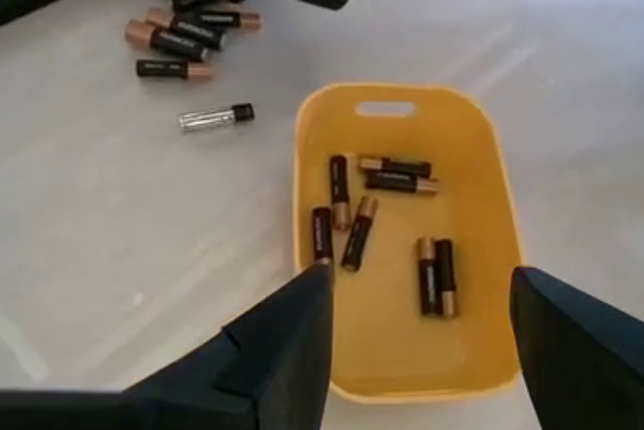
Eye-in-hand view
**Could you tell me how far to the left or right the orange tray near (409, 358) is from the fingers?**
right by 0.7 in

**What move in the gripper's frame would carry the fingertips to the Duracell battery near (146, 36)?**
left by 5.5 in, then up by 1.3 in, then forward by 9.8 in

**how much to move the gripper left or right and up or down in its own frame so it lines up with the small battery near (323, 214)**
left by 1.1 in, then down by 2.2 in

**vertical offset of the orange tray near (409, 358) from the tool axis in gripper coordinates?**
down by 4.7 in

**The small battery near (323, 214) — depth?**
11.8 in

